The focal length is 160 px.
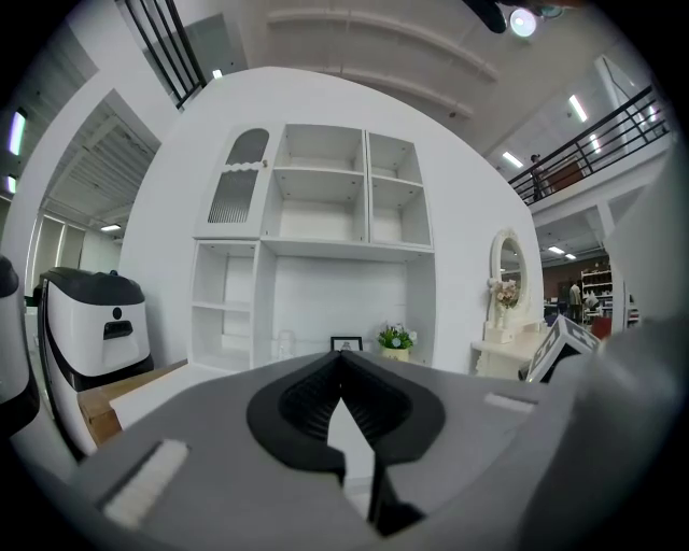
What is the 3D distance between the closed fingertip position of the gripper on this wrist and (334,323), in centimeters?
70.1

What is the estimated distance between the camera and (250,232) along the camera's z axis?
0.529 meters

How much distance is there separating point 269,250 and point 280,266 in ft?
0.455

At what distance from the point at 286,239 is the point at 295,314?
386mm

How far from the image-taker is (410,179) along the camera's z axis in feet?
2.524

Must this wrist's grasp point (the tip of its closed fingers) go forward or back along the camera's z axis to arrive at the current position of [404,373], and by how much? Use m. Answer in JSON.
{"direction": "back", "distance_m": 0.037}

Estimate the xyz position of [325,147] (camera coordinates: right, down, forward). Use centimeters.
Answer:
(-8.8, -71.9, 79.5)

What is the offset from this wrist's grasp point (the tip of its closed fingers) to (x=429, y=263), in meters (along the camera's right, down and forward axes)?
(0.375, -0.096, 0.545)

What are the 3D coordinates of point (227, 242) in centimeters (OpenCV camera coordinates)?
(-42.2, -11.3, 52.9)

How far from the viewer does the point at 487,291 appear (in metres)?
0.938

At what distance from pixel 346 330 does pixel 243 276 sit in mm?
589

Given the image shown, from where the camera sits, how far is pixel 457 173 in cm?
103.1

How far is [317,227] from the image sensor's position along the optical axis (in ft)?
2.721

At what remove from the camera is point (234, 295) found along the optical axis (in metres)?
0.738

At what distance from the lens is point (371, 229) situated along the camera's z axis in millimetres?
605

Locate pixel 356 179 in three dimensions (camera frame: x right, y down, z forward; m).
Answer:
(0.070, -0.416, 0.657)

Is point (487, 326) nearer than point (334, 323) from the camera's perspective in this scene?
No

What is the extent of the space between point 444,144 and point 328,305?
1.646m

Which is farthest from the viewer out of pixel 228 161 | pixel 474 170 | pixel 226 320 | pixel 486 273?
pixel 474 170

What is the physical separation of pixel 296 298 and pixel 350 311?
0.900 feet

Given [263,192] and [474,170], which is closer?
[263,192]

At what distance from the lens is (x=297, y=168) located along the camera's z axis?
0.602 meters

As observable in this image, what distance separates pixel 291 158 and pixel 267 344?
103.1cm

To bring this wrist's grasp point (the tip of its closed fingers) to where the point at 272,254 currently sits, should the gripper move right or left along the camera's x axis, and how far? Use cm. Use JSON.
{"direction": "left", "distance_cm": 31.9}

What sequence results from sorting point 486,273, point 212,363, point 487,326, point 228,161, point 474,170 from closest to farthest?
1. point 212,363
2. point 228,161
3. point 487,326
4. point 486,273
5. point 474,170

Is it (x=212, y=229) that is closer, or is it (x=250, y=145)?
(x=212, y=229)

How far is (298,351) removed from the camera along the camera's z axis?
0.740 metres
